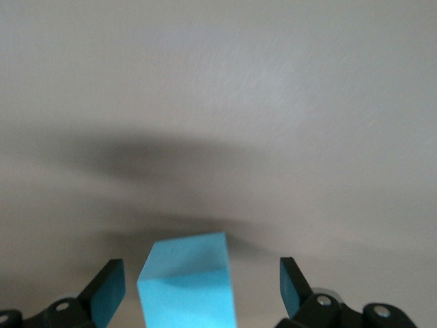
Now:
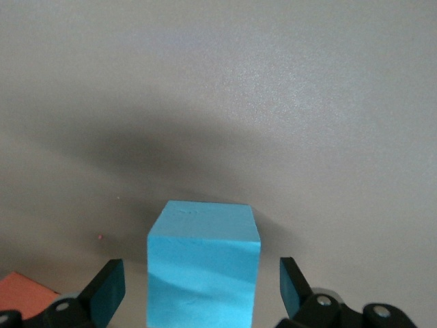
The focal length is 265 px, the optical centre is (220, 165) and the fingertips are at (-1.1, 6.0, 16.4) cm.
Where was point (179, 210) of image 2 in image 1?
[163, 250]
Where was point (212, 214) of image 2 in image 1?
[190, 250]
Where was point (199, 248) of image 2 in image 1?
[180, 285]
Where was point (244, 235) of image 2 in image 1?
[216, 266]
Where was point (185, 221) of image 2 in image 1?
[168, 261]
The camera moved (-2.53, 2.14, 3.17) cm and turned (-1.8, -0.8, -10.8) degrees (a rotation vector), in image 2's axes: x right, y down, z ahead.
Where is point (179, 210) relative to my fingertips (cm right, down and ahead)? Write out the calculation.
In image 1: (163, 250)
Lens distortion: small
With the camera's turn undone = (163, 250) rotated by (1.8, 0.8, 10.8) degrees = (153, 229)
Parallax in x = 153 - 179 = -26 px
Pixels from centre = 153 - 220 = -67 px
Depth = (focal length * move right - pixels from centre * move ahead) / parallax = (265 * (-2.53) - (-67) * 3.17) / (-26) = (-670.45 - (-212.39)) / (-26) = -458.06 / (-26) = 17.6 cm
Right of the camera = (x - centre x) * depth / focal length = (179 - 220) * 17.6 / 265 = -2.7 cm
Down from the camera = (y - centre y) * depth / focal length = (210 - 165) * 17.6 / 265 = 3.0 cm
Offset = (right, down, depth) - fingertips = (-2.7, 3.0, 17.6) - (-1.1, 6.0, 16.4) = (-1.6, -3.0, 1.2) cm
Between the fingers? no
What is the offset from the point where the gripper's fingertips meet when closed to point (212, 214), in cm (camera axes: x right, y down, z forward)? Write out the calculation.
In image 1: (190, 250)
Lens distortion: small
With the camera's turn undone = (190, 250) rotated by (1.8, 0.8, 10.8) degrees = (180, 234)
Parallax in x = 180 - 212 = -32 px
Pixels from centre = 180 - 220 = -40 px
Depth = (focal length * move right - pixels from centre * move ahead) / parallax = (265 * (-2.53) - (-40) * 3.17) / (-32) = (-670.45 - (-126.8)) / (-32) = -543.65 / (-32) = 17.0 cm
Right of the camera = (x - centre x) * depth / focal length = (212 - 220) * 17.0 / 265 = -0.5 cm
Down from the camera = (y - centre y) * depth / focal length = (214 - 165) * 17.0 / 265 = 3.1 cm
Offset = (right, down, depth) - fingertips = (-0.5, 3.1, 17.0) - (-1.1, 6.0, 16.4) = (0.6, -2.9, 0.6) cm
Between the fingers? no
